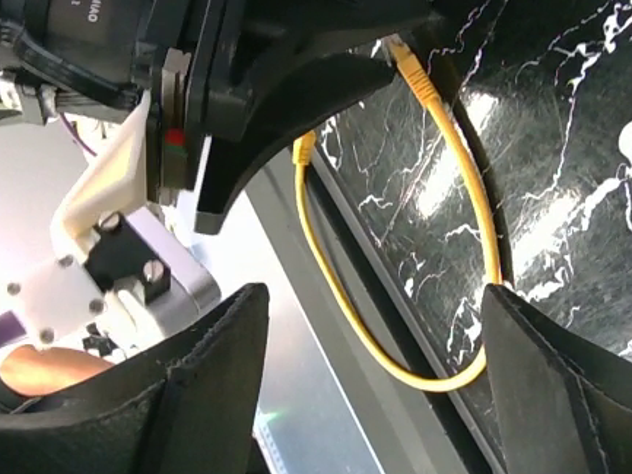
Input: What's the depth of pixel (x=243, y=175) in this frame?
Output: 9.4 inches
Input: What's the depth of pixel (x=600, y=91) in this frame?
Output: 7.0 inches
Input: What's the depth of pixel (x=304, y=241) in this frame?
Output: 17.9 inches
